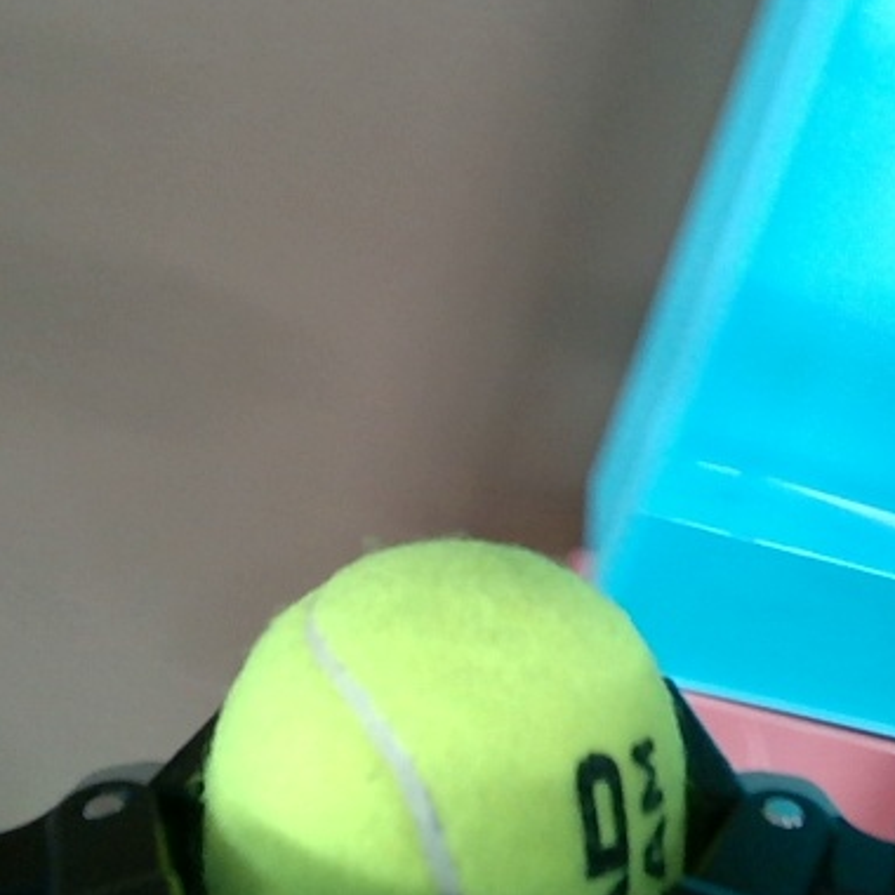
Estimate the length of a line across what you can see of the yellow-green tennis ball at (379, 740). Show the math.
Real size ≈ 6.0 cm
Endpoints: (213, 740), (679, 740)
Apparent size = 679 - 213 = 466 px
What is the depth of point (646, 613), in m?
0.34
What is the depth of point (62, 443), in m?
0.38
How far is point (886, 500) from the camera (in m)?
0.40
